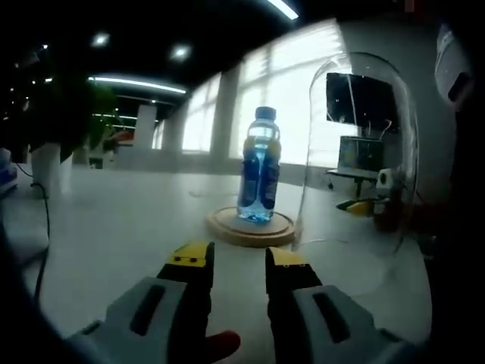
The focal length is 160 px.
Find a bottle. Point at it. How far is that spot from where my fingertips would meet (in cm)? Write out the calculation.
Where the fingertips would meet: at (244, 240), depth ≈ 12.4 cm
Bottle: at (261, 153), depth ≈ 26.4 cm
Forward = object depth − fingertip depth = 26.4 − 12.4 = 14.0 cm
Right of the fingertips ≈ 2.6 cm
Down from the fingertips ≈ -9.1 cm
Straight-line distance = √(forward² + right² + down²) = √(14.0² + 2.6² + (-9.1)²) = 16.9 cm
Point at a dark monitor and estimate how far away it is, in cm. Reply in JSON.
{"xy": [374, 102], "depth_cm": 71.9}
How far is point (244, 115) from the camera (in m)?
2.160
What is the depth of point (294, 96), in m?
1.552
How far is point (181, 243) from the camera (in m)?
0.220
